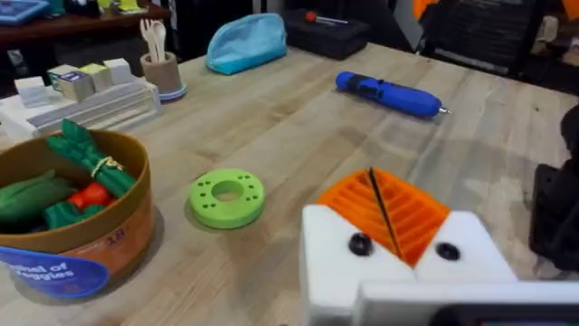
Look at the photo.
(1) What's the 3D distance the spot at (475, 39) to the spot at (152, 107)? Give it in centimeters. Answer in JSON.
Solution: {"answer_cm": 155.0}
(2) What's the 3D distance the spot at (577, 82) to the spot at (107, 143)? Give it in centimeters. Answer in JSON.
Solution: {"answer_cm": 180.0}
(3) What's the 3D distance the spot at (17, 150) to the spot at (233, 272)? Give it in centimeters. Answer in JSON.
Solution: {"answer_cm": 22.7}
